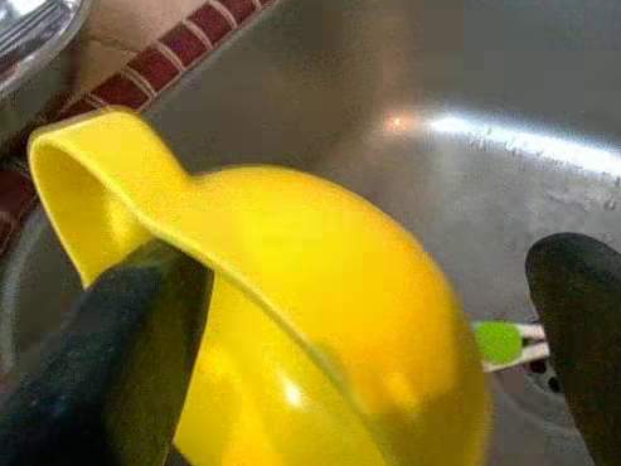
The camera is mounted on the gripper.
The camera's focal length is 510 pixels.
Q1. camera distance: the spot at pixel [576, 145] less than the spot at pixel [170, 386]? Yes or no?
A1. No.

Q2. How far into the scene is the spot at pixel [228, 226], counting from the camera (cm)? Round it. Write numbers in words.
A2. Nine centimetres.

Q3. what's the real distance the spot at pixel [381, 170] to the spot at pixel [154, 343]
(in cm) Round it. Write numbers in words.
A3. Twenty-nine centimetres.

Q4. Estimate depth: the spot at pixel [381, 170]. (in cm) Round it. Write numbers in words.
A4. Thirty-five centimetres.

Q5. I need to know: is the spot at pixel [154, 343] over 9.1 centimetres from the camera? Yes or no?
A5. No.

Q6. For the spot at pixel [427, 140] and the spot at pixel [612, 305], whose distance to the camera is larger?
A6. The spot at pixel [427, 140].

